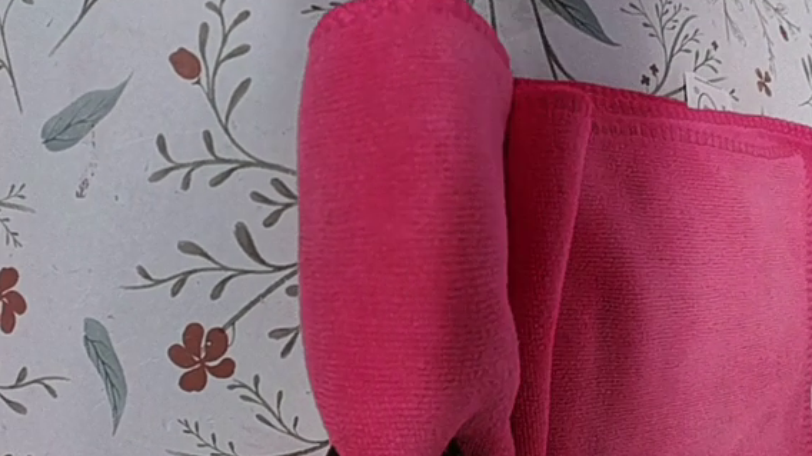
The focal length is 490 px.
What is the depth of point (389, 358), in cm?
7.3
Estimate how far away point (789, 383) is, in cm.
13.6
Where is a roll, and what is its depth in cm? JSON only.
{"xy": [408, 266], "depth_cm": 7.5}
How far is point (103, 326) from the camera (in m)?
0.112
